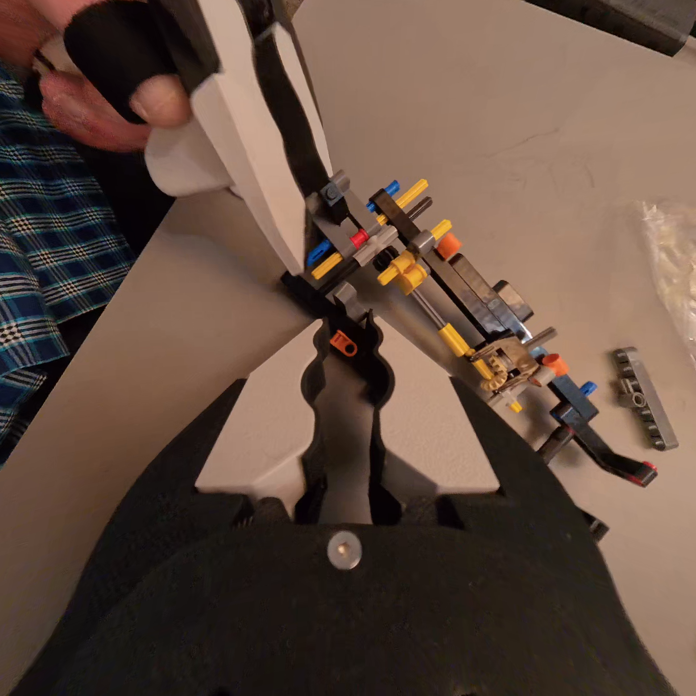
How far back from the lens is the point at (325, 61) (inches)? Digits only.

7.8

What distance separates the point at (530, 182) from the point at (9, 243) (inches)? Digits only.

11.4

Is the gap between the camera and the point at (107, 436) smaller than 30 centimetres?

yes

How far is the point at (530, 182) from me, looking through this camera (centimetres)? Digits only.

19.0

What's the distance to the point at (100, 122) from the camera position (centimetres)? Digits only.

12.2

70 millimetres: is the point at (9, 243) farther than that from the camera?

yes

